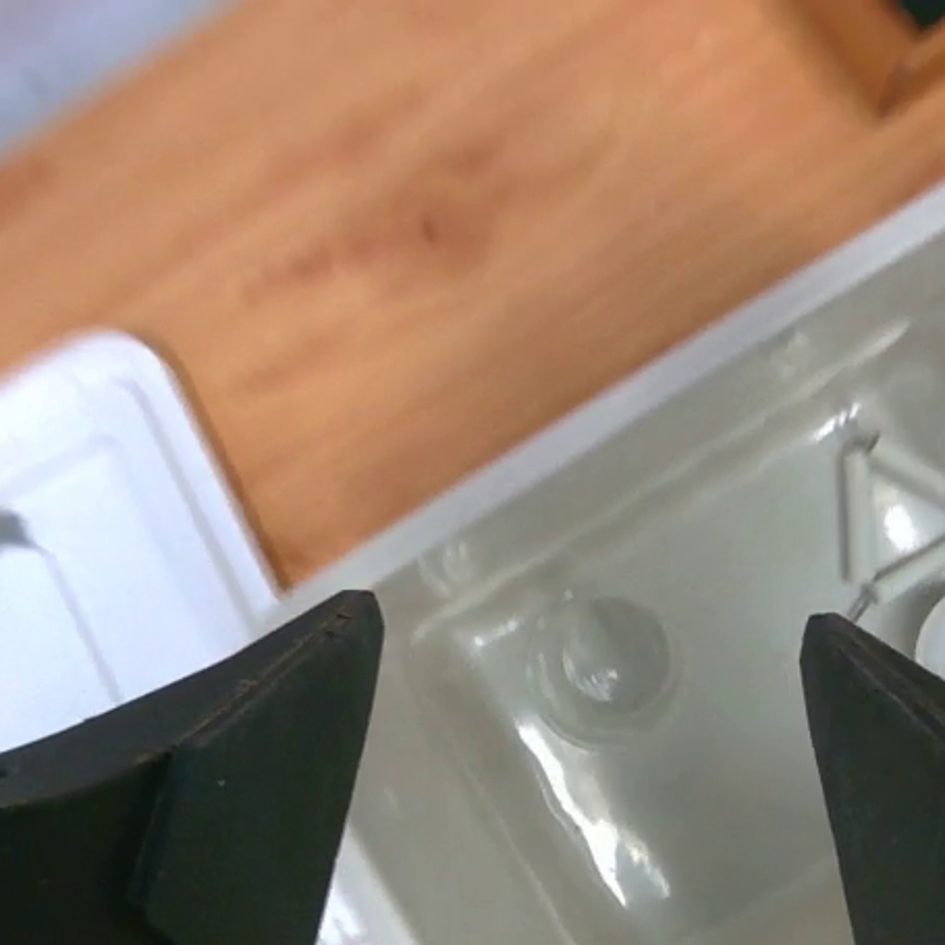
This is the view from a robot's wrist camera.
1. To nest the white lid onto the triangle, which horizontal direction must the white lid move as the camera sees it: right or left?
right
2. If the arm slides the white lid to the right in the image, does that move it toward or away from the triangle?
toward
